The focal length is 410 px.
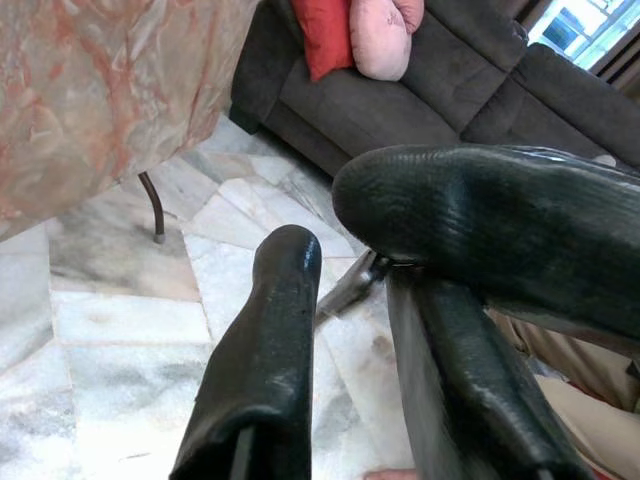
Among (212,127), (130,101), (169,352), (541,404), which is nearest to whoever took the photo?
(541,404)

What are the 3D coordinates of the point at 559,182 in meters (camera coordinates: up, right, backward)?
(0.009, 0.039, -0.066)

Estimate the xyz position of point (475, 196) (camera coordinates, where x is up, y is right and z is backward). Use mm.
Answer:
(7, 26, -69)

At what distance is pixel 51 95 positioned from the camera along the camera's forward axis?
1.753 ft

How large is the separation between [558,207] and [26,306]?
3.075ft

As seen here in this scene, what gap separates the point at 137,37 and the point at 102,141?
17.8cm

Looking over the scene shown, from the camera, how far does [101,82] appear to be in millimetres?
600

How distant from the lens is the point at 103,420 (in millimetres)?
709

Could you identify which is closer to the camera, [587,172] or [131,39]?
[587,172]

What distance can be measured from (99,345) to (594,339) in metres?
0.89

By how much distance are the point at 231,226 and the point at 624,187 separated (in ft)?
3.88

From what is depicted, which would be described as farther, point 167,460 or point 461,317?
point 167,460

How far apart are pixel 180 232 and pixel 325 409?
0.58 meters

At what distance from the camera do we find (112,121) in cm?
67.1

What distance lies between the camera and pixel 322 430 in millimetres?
924

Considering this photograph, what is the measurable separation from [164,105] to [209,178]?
519 millimetres

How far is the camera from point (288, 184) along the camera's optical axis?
4.938ft

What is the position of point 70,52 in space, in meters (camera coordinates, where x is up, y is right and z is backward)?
(0.240, -0.324, -0.523)

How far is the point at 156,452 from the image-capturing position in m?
0.72

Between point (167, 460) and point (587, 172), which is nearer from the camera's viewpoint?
point (587, 172)

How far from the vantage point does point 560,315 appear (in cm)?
7.1

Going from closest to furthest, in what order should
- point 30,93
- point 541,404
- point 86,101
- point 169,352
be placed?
point 541,404
point 30,93
point 86,101
point 169,352

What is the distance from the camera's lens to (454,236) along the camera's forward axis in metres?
0.07
